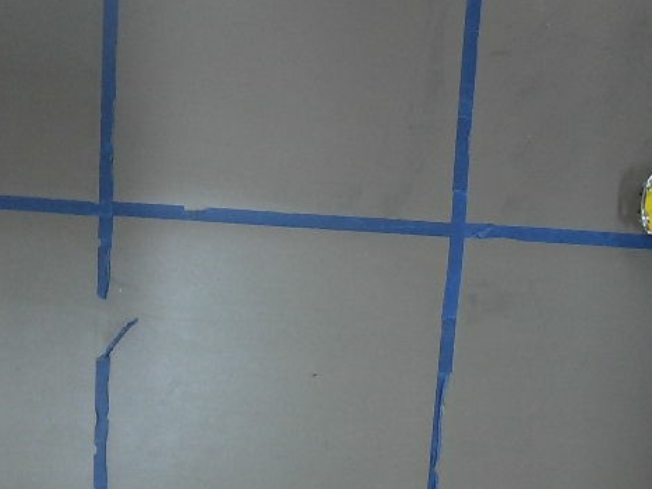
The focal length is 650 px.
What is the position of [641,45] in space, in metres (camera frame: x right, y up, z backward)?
(0.211, 0.134, -0.424)

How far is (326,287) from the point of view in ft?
1.495

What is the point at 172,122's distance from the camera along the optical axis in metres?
0.455

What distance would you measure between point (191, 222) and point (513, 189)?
0.735ft

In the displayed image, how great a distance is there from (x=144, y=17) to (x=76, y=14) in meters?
0.046

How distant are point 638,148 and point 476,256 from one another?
13.2 centimetres

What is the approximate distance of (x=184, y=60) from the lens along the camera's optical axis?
0.451 meters

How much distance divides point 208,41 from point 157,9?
0.131 feet

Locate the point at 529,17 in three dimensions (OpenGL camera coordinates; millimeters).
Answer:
(136, 151, -429)

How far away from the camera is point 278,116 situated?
0.449 m

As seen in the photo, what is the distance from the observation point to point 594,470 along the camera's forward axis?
1.475ft

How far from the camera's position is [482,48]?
1.421 ft

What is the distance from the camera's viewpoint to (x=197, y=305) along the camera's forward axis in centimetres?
46.4

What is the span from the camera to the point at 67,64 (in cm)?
45.8

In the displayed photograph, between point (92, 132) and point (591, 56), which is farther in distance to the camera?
point (92, 132)

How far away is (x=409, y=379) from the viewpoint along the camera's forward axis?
1.496ft

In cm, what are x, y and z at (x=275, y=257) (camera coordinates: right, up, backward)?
(-3.5, -0.9, -45.7)

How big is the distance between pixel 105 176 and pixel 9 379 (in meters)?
0.165

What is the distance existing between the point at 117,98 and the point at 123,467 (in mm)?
264

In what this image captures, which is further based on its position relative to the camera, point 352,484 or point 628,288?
point 352,484
